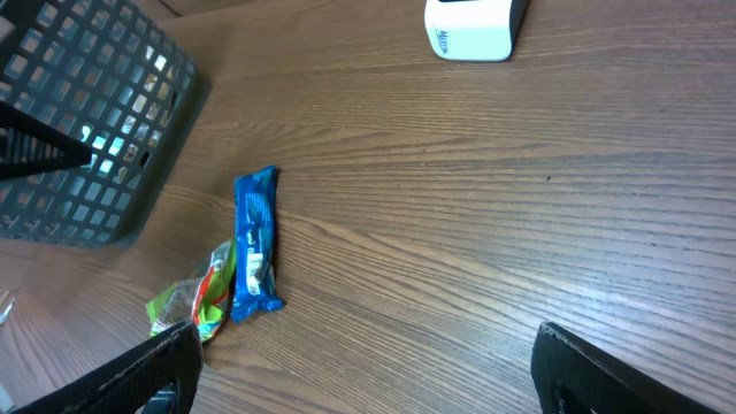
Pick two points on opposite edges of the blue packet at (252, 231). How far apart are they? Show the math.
Real size: about 16.9 cm
Opposite edges: (250, 175), (257, 310)
Size in pixels = sqrt((257 - 250)^2 + (310 - 175)^2) = 135 px
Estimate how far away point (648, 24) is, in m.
0.332
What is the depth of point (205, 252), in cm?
51.8
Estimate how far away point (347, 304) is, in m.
0.382
